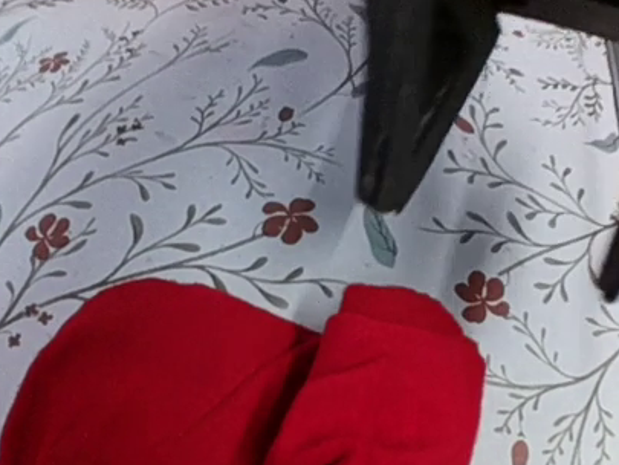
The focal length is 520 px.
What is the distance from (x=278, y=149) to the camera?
0.17m

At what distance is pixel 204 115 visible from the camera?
0.18 meters

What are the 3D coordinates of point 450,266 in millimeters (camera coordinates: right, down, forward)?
(43, 10, 155)

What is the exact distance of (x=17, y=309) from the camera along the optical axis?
0.13 m

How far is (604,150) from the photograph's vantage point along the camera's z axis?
20.6 centimetres

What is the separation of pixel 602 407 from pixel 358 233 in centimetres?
9.2

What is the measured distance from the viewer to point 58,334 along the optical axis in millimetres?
118

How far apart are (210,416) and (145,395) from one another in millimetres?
15

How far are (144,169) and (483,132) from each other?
0.423 feet

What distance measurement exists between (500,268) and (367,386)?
8.2 cm

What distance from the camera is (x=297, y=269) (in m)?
0.15

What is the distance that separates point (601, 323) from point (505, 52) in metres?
0.15

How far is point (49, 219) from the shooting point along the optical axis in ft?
0.48

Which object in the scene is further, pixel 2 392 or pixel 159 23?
pixel 159 23

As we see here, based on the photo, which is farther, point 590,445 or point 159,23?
point 159,23

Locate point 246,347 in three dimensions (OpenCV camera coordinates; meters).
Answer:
(-0.015, 0.027, 0.121)

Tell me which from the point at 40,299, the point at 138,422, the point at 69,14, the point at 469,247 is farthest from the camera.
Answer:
the point at 69,14

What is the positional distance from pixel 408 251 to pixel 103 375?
0.310 ft

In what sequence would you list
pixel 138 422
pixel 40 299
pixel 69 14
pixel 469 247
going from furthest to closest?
pixel 69 14 > pixel 469 247 > pixel 40 299 > pixel 138 422

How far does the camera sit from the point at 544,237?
16.8cm

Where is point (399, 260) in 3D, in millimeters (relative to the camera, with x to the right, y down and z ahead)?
(27, 8, 154)

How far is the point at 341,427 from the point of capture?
0.293ft
